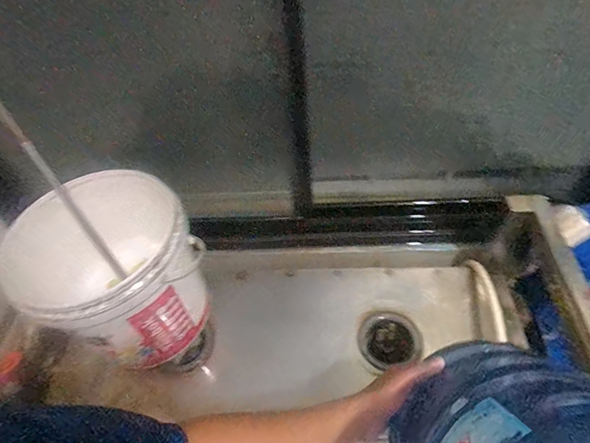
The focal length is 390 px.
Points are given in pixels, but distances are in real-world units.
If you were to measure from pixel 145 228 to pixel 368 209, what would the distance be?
0.533m

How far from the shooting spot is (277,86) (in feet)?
2.609

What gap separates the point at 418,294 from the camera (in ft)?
3.015

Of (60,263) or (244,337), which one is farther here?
(244,337)

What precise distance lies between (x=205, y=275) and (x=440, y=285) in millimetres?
558

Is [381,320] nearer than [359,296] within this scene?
Yes

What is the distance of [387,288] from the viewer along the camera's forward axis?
3.065ft

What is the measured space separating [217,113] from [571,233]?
75.1 centimetres

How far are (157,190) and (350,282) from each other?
49.9 cm

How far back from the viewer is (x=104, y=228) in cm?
81.7

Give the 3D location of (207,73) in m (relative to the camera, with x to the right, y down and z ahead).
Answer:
(-0.160, -0.271, 0.710)

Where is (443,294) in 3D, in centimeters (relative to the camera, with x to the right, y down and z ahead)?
(34.8, 17.1, 90.8)

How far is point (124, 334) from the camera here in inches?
26.46

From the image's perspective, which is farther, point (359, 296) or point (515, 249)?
point (359, 296)

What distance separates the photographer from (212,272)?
0.929 metres

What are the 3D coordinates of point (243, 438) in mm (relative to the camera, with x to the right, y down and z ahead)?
(-60, 255, 452)

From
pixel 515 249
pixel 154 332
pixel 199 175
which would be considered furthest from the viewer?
pixel 199 175

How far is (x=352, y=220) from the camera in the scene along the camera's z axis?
981 mm

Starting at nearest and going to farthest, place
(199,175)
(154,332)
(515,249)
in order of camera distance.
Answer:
(154,332) → (515,249) → (199,175)

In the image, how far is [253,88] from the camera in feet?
2.567

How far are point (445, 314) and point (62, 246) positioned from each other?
83.0 centimetres

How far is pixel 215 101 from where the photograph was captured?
30.80 inches

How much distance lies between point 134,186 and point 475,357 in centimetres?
68.3
